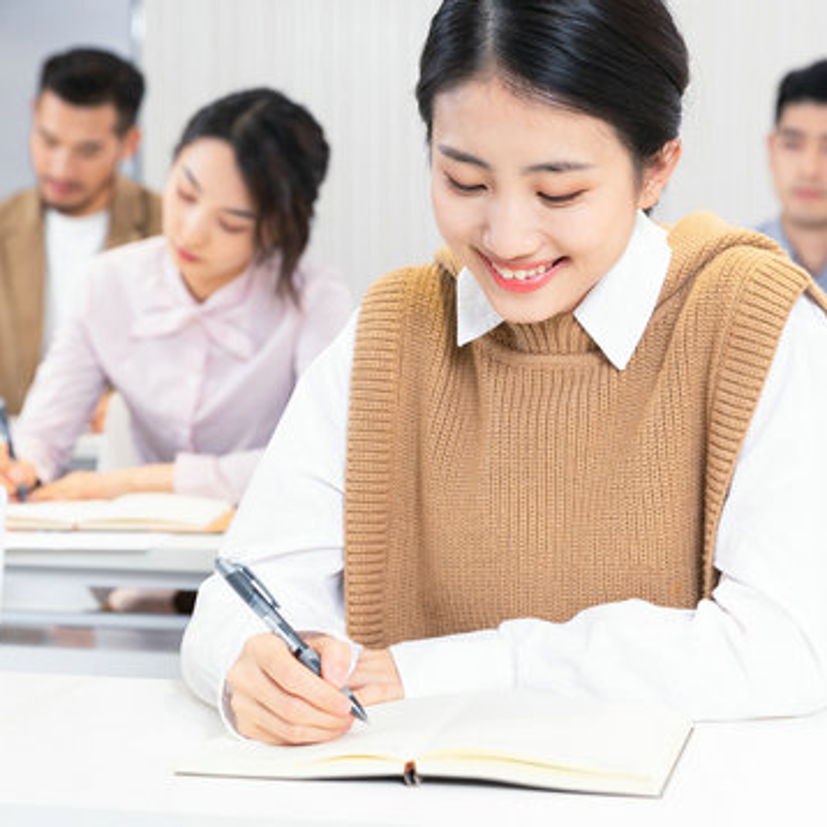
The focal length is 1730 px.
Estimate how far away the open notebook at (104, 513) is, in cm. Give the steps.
Edges: (5, 513), (233, 513)
Real size: about 31.1 cm
Size in pixels = 233 - 5 = 228 px
Depth = focal length * real size / size in pixels = 1730 * 31.1 / 228 = 236.0 cm
